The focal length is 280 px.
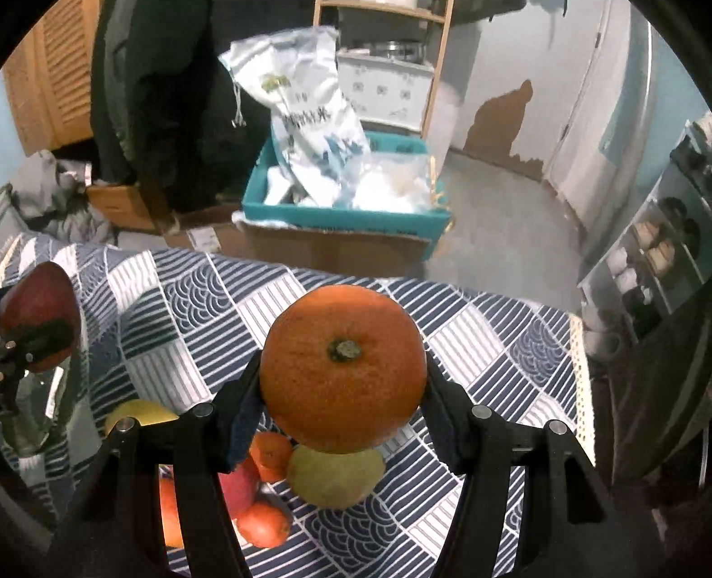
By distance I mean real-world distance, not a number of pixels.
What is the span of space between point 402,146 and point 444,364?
1.691 feet

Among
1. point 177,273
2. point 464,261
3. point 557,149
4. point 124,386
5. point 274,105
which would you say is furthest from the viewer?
point 557,149

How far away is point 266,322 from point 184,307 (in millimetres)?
101

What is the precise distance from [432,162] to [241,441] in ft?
1.389

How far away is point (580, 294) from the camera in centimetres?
90.5

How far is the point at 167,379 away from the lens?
0.753 ft

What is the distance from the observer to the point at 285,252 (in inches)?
19.90

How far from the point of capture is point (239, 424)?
7.0cm

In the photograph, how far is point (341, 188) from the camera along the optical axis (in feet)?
1.551

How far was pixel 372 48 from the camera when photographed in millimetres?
520

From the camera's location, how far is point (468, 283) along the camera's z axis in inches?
33.89

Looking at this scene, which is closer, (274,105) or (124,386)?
(124,386)

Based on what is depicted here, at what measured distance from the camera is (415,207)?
0.460m

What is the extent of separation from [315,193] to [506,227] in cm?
94.6

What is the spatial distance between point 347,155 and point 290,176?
0.374 ft

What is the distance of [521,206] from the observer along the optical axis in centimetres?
119.1

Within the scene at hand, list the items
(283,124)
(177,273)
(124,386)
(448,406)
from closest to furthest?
(448,406)
(124,386)
(177,273)
(283,124)

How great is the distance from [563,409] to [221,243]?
0.777m

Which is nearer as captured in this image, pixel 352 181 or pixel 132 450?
pixel 132 450

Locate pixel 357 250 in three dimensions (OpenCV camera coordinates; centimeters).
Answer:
(0.3, -7.0, 50.2)

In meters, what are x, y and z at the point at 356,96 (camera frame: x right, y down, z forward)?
(0.006, -0.441, 0.531)

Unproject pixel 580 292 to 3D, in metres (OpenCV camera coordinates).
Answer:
(0.964, 0.016, 0.912)

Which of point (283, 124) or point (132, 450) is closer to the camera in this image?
point (132, 450)
